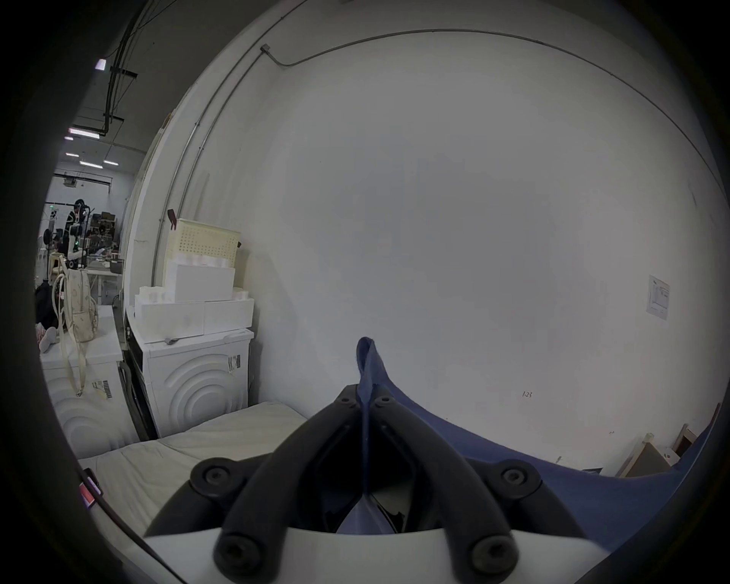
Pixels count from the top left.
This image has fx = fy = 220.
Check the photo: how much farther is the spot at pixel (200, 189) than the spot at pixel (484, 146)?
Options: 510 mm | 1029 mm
510 mm
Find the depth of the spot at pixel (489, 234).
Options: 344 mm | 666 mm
666 mm
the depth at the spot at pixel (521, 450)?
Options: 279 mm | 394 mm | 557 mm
557 mm
